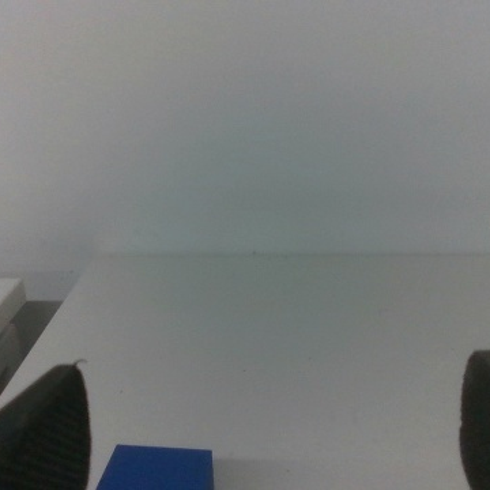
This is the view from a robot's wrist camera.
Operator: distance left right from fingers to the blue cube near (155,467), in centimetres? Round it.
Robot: Left by 5 centimetres.
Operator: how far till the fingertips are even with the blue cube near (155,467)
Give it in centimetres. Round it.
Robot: Roughly 14 centimetres.
